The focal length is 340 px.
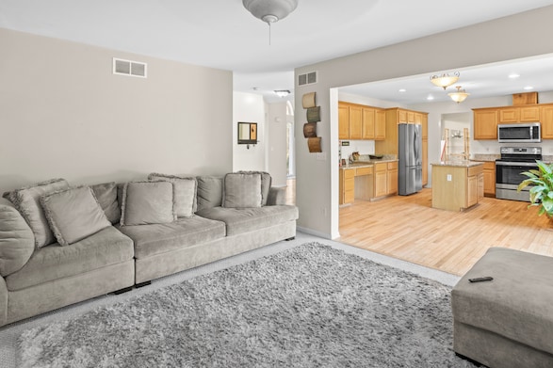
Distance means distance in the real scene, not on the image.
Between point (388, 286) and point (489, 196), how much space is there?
641 centimetres

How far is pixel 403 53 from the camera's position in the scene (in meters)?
3.67

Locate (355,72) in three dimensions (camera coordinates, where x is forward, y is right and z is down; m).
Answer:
(4.16, 0.99, -1.41)

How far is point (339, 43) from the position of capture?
3.72 m

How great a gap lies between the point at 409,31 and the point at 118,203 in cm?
356

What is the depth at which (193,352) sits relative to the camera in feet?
6.96

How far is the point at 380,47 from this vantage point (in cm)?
386

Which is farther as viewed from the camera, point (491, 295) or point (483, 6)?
point (483, 6)

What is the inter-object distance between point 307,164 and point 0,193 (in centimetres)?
355

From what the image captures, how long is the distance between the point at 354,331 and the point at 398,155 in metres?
6.73

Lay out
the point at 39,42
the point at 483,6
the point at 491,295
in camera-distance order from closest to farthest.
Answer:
1. the point at 491,295
2. the point at 483,6
3. the point at 39,42

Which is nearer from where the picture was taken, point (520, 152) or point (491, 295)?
point (491, 295)

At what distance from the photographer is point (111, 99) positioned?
4.05 metres

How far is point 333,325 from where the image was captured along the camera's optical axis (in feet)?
7.84

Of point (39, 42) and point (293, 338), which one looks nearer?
point (293, 338)

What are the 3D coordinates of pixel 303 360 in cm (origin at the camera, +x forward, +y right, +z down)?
(202, 16, 105)

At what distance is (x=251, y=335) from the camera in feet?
7.52

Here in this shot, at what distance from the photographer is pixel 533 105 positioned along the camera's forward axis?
24.0 ft

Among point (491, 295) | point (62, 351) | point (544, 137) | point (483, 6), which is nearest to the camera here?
point (491, 295)

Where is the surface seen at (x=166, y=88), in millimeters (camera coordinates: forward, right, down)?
(4517, -1470, -1285)

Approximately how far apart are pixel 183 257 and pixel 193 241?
7.3 inches

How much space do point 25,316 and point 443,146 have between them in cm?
919

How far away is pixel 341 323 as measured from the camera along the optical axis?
2411mm
